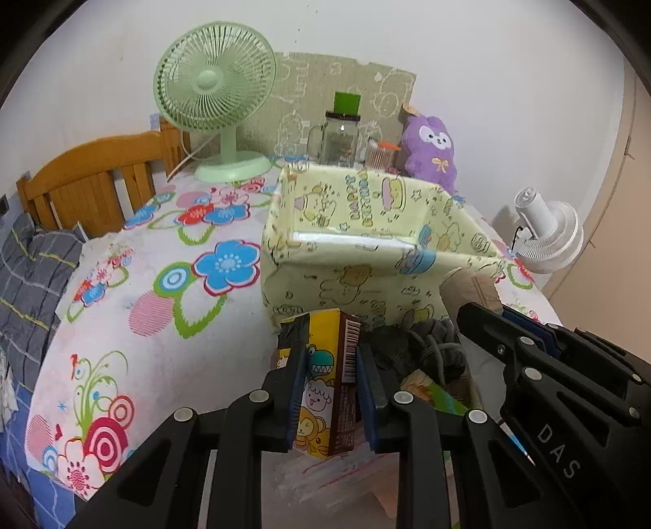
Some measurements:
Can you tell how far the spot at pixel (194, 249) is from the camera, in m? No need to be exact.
about 0.28 meters
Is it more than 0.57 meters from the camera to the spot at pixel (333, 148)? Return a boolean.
false
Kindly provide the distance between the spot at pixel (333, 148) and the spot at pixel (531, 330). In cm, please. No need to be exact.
about 47 centimeters
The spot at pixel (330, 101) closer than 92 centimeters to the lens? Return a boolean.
true
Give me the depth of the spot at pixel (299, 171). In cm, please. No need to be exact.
about 25 centimeters
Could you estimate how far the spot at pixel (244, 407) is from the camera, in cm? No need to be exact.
about 7 centimeters
